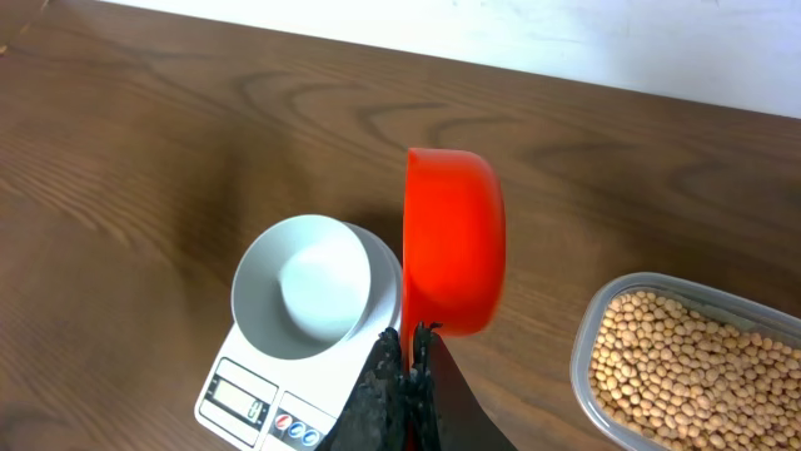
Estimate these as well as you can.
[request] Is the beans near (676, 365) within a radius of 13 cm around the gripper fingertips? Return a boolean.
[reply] False
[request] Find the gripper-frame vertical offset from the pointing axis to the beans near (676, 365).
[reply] Down by 13.2 cm
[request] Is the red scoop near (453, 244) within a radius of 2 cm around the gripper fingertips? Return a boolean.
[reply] False
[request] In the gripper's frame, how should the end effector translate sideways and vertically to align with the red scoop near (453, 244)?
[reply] Right by 1.4 cm; up by 2.4 cm
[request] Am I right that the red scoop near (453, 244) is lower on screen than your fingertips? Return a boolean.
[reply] False
